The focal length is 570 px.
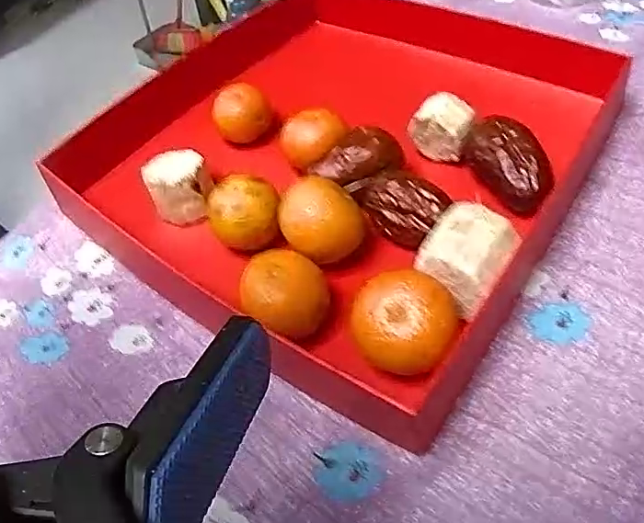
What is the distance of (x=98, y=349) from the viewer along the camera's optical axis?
0.24 m

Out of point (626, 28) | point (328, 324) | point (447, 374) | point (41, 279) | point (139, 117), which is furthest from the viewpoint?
point (626, 28)

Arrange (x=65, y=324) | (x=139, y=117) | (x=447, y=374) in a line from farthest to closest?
(x=139, y=117) → (x=65, y=324) → (x=447, y=374)

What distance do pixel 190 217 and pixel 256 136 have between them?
0.06 metres

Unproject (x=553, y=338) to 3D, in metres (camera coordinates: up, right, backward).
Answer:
(-0.031, 0.085, -0.199)

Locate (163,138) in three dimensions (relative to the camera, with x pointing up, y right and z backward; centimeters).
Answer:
(7.0, -9.8, -32.9)

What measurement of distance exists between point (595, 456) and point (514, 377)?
1.66 inches

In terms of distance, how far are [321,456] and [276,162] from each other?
6.34 inches

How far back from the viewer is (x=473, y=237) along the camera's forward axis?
19.5 cm

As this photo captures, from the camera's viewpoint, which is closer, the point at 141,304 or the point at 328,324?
the point at 328,324

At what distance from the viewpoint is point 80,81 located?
7.739 ft

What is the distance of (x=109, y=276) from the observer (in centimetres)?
27.3

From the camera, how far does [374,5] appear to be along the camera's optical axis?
1.160ft

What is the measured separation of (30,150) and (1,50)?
159.2 centimetres

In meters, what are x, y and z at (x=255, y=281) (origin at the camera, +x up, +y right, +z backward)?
(-0.008, -0.025, -0.210)

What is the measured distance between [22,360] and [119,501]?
0.20 metres

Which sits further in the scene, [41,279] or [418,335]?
[41,279]

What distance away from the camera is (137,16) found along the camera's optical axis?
9.143ft

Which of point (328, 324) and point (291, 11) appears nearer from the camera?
point (328, 324)

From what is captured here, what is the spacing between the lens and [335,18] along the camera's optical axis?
15.13 inches

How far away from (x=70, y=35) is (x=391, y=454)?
3325mm

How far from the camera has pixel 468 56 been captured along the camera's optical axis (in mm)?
330

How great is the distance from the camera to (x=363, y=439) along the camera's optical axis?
192 millimetres
